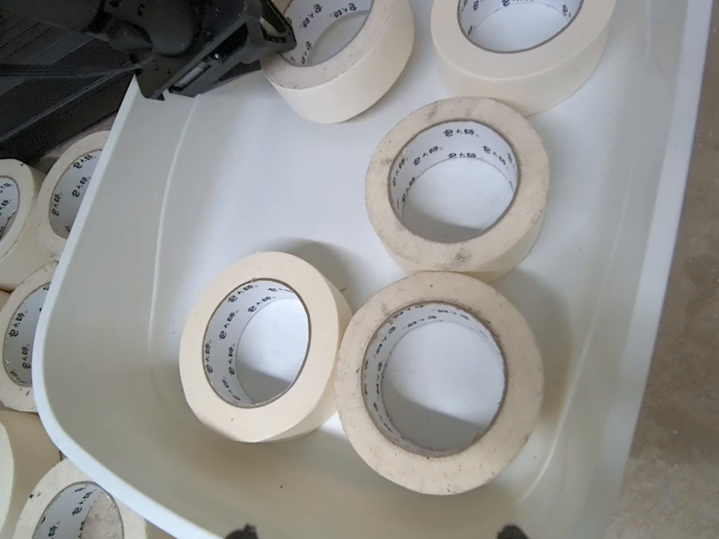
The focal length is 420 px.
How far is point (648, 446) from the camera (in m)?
0.229
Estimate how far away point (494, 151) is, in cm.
27.8
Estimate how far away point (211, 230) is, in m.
0.348
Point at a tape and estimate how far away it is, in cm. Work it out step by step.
Location: (533, 188)
Edge pixels: (366, 174), (546, 198)
Size in pixels = sqrt((546 - 366)^2 + (198 - 174)^2) = 182 px
Real size: about 11.2 cm
Depth = focal length * real size / size in pixels = 420 * 11.2 / 182 = 25.8 cm
